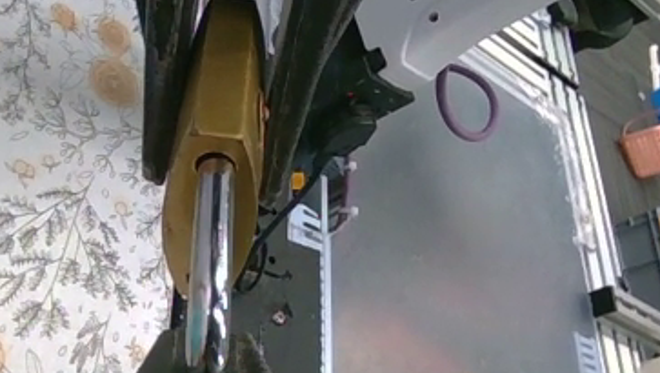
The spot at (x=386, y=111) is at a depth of 0.510 m.
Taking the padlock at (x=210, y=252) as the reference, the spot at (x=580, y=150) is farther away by 0.899 m.
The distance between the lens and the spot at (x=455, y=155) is 0.804 m.
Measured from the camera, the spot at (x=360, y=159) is 0.690 m away.
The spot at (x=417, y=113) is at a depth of 0.790 m.
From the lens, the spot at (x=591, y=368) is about 0.815 m away.
